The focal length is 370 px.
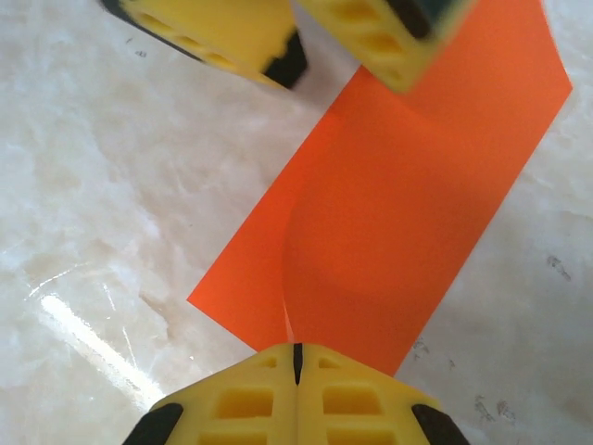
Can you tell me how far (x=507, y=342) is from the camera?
167mm

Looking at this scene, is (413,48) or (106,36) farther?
(106,36)

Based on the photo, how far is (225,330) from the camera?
6.45 inches

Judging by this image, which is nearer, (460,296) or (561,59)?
(460,296)

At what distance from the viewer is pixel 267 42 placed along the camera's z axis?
0.421 feet

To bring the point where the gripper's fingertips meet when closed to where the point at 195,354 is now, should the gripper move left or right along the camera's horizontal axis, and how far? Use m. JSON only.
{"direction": "left", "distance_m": 0.046}

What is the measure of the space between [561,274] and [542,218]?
0.092 feet

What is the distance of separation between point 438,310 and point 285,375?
0.117 m

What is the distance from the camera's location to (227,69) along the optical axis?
0.445 feet

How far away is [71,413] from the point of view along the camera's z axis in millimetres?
156

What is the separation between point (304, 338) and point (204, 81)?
0.444 ft

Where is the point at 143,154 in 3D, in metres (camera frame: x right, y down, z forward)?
(-0.075, -0.035, 0.176)

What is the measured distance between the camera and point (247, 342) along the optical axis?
163mm

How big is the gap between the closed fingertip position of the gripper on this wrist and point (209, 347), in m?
0.082

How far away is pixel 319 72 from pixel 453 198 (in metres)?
0.093

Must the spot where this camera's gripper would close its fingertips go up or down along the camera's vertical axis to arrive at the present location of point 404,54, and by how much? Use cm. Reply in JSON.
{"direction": "up", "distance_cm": 7.2}

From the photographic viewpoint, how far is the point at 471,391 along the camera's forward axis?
16.3cm

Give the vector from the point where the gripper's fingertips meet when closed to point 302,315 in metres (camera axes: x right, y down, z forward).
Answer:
(0.002, 0.005, 0.072)

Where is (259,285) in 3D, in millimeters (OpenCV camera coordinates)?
(-17, 27, 168)

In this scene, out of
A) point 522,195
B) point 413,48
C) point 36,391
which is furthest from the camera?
point 522,195

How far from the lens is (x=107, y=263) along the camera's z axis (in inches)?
6.57

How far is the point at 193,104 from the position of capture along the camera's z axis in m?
0.181

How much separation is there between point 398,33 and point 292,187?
0.358 feet

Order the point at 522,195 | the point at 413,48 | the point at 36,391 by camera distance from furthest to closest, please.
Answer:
the point at 522,195
the point at 36,391
the point at 413,48

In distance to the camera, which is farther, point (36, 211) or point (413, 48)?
point (36, 211)

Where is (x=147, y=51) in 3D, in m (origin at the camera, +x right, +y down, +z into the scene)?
(-0.076, -0.090, 0.185)

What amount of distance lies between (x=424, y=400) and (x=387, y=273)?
10.8 cm
